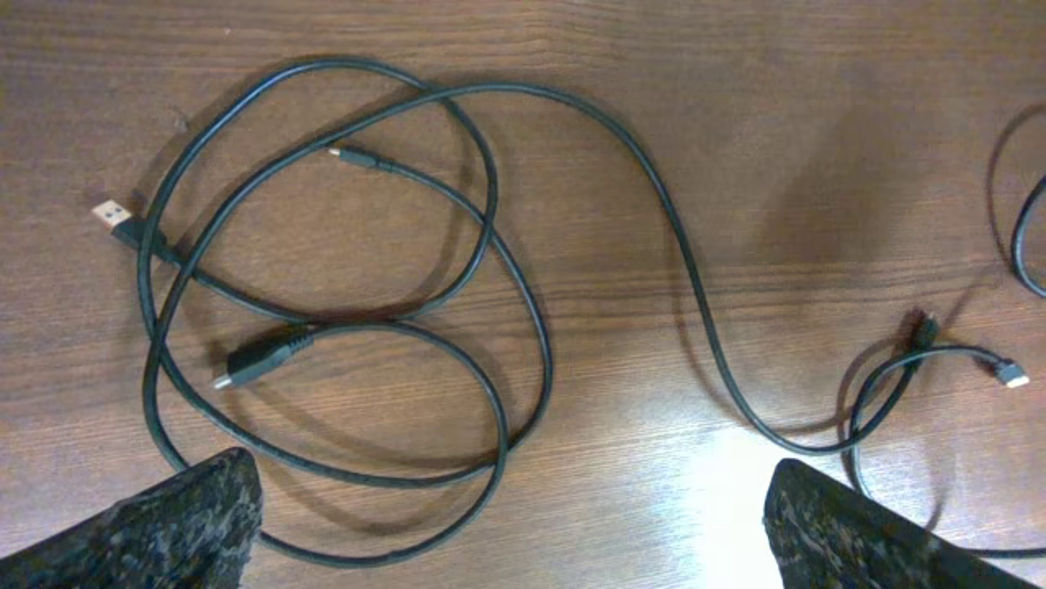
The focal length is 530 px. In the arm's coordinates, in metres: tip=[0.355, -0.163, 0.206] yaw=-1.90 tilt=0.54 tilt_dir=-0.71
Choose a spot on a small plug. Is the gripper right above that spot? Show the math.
Small plug: at (263, 354)
Spot straight below the gripper: (442, 368)
Offset right in the image ≈ -0.094 m
Offset up in the image ≈ 0.009 m
Image right, in the arm's axes = (cos(yaw), sin(yaw)) = (cos(-1.90), sin(-1.90)) = (-0.323, -0.946)
Image up, in the arm's axes = (-sin(yaw), cos(yaw)) = (0.946, -0.323)
Move = offset right × image right + offset up × image up = -0.094 × (-0.323, -0.946) + 0.009 × (0.946, -0.323) = (0.039, 0.086) m
New position = tip + move = (0.355, -0.163) + (0.039, 0.086) = (0.394, -0.077) m
Length of the move = √(0.039² + 0.086²) = 0.094 m
Lined up (within 0.02 m)? 0.094 ≥ 0.02, so no
